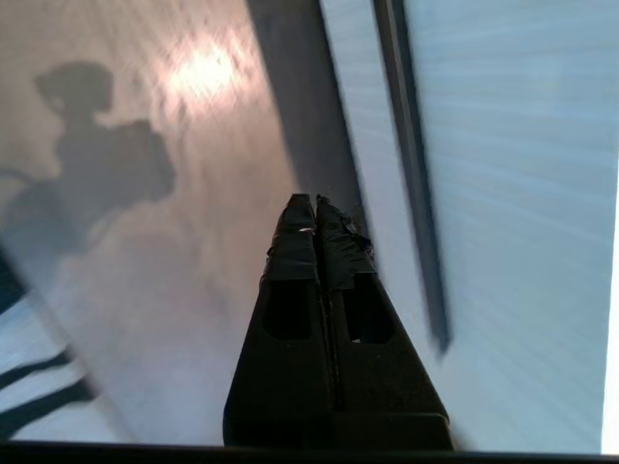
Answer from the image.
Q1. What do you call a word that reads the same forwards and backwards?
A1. A palindrome

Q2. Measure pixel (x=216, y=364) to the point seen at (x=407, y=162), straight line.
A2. Roughly 46.8 centimeters

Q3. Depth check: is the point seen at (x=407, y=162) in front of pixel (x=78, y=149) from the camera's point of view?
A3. Yes

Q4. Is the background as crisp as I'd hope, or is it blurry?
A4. The background is quite blurry, with soft, smeared edges.

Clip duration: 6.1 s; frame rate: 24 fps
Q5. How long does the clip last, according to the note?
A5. The clip lasts 6.1 seconds.

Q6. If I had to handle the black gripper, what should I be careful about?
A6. Keep fingers clear of its jaws

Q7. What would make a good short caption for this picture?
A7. Closed black gripper above a pale surface

